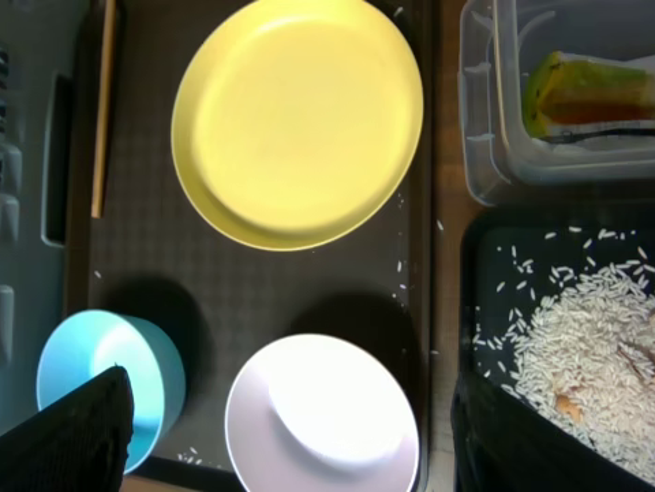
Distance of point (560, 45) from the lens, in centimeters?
About 28.0 centimeters
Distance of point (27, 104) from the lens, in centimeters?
About 33.2 centimeters
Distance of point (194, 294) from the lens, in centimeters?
About 34.0 centimeters
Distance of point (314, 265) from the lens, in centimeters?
About 31.6 centimeters
